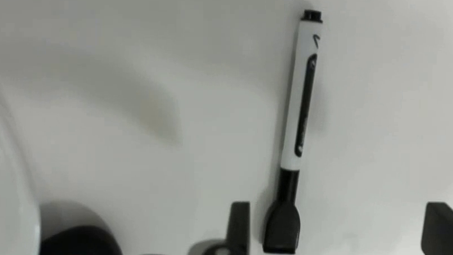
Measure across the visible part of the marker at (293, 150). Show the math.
True size: about 12.7 cm
Opposite edges: (278, 253), (315, 10)
Size in pixels = sqrt((315 - 278)^2 + (253 - 10)^2) = 246 px
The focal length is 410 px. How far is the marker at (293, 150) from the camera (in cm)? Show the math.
Distance from the camera = focal length * true size / size in pixels = 410 * 12.7 / 246 = 21.2 cm
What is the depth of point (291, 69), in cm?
20.5
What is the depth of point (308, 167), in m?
0.22
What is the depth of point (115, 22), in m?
0.19
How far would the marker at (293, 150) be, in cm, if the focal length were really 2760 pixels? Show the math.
Distance from the camera = focal length * true size / size in pixels = 2760 * 12.7 / 246 = 142.5 cm
